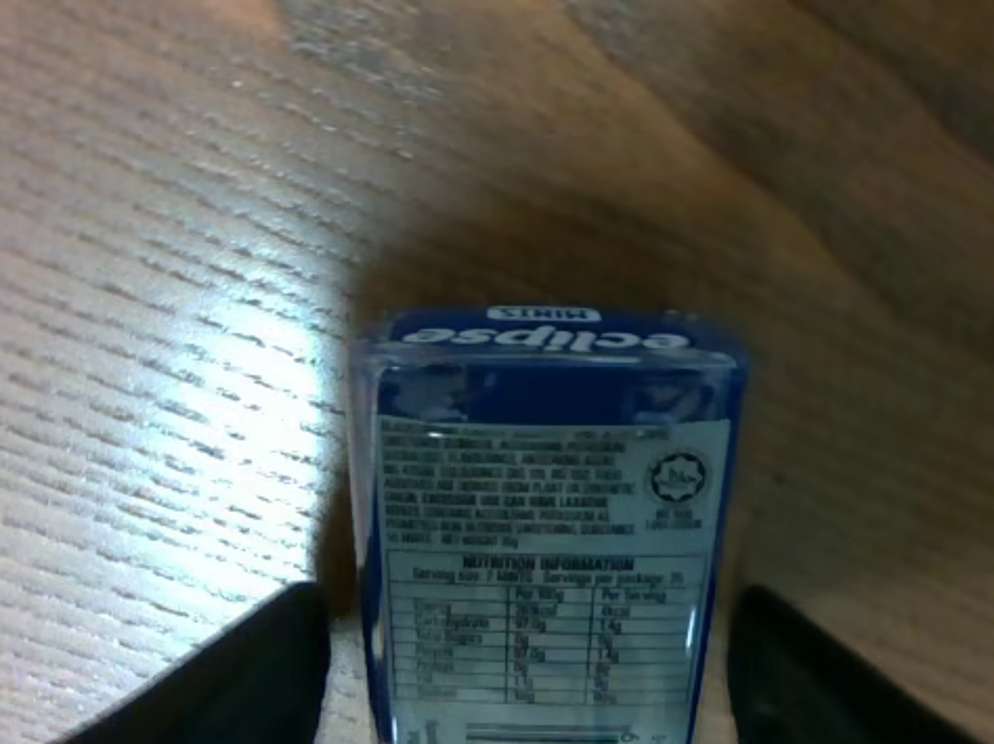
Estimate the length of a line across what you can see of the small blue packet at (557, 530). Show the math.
Real size ≈ 3.8 cm
Edge pixels: (357, 530), (720, 530)
Size in the image = 720 - 357 = 363 px
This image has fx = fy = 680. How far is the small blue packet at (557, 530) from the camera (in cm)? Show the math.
Distance = focal length * real size / size in the image = 680 * 3.8 / 363 = 7.1 cm
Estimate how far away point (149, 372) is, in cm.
8.7
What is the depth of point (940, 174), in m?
0.079
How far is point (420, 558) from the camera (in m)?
0.071
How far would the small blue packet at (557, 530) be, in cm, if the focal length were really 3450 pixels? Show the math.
Distance = focal length * real size / size in the image = 3450 * 3.8 / 363 = 36.1 cm
